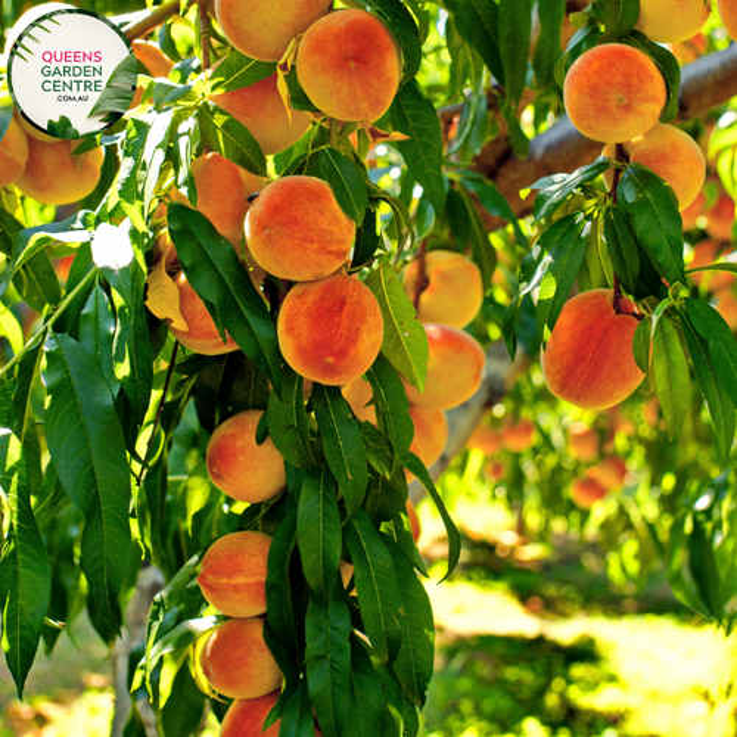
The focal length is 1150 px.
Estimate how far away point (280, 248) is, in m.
0.590
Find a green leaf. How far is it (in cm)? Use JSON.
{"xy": [92, 467], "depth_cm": 57.1}
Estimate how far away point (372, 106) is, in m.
0.597
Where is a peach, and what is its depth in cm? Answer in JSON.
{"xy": [593, 353], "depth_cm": 67.8}
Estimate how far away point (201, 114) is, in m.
0.618
